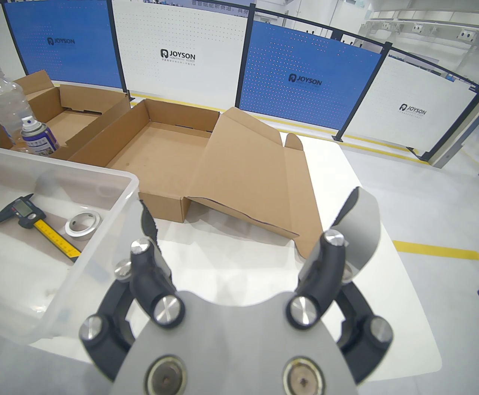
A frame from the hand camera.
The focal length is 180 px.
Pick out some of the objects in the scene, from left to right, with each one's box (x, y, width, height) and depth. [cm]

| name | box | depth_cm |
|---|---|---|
| open cardboard box | [16, 70, 114, 89] | 48.5 |
| white tape roll | [65, 210, 36, 31] | 27.3 |
| open cardboard box | [69, 99, 253, 158] | 36.7 |

